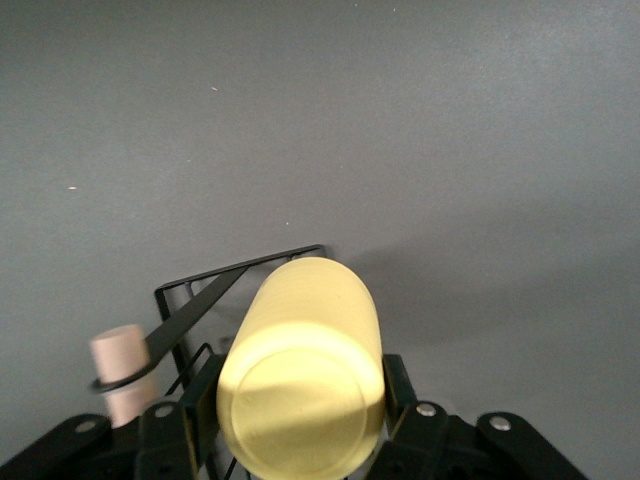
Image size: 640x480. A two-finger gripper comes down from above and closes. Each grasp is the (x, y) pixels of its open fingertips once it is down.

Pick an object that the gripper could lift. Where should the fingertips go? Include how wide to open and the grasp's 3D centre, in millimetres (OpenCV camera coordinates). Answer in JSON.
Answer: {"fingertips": [[141, 289], [163, 395]], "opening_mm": 41, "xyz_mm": [-63, 38, 142]}

